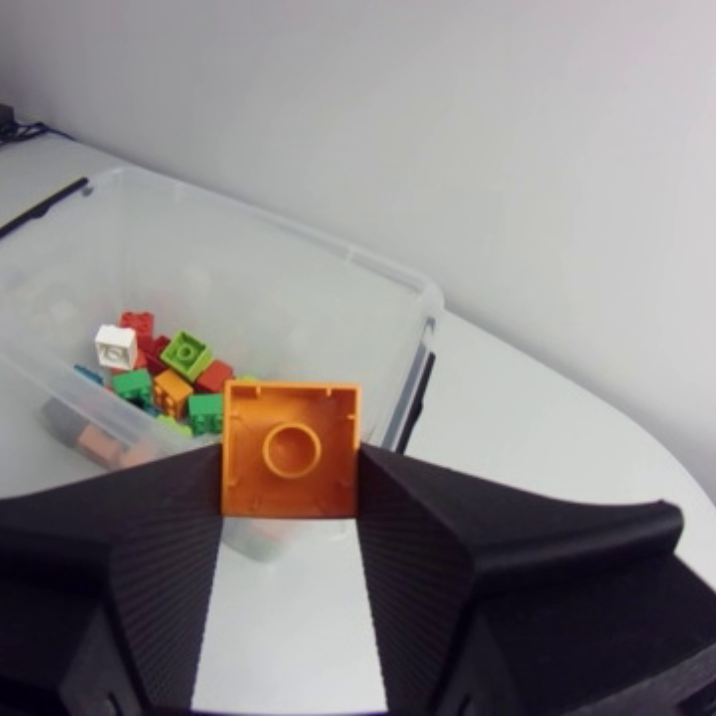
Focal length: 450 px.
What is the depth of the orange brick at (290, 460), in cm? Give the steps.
Physical span ≈ 3.0 cm
Edge pixels: (288, 518), (293, 383)
Apparent span = √((293 − 288)² + (518 − 383)²) = 135 px
Depth = focal length × physical span / apparent span = 450 × 3.0 / 135 = 10.0 cm
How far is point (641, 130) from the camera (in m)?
0.32
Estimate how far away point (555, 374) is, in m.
0.51
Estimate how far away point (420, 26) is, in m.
0.38
